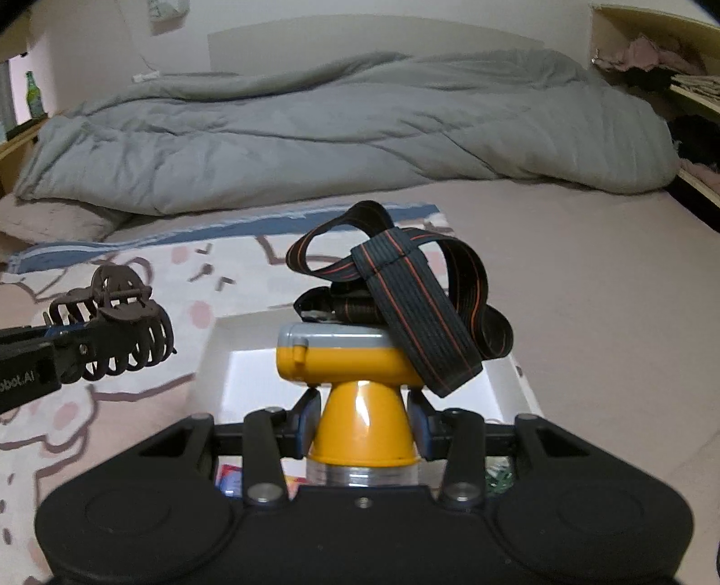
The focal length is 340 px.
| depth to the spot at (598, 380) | 29.1 cm |
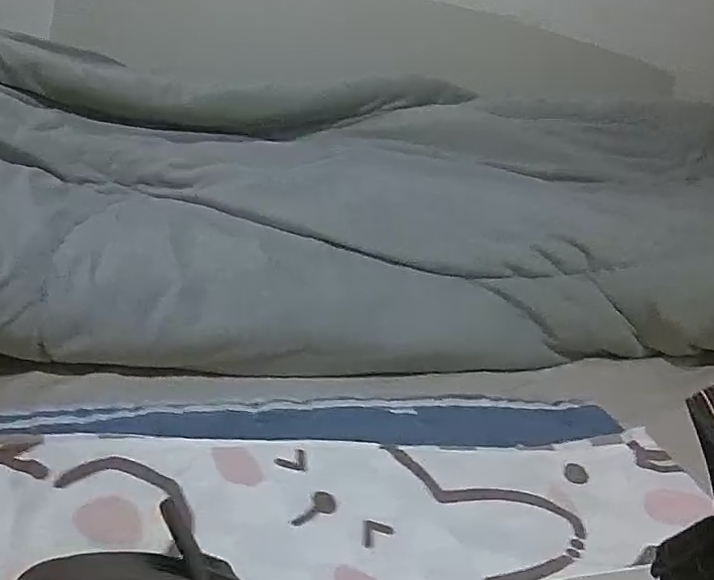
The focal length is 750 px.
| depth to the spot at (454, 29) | 122.1 cm |
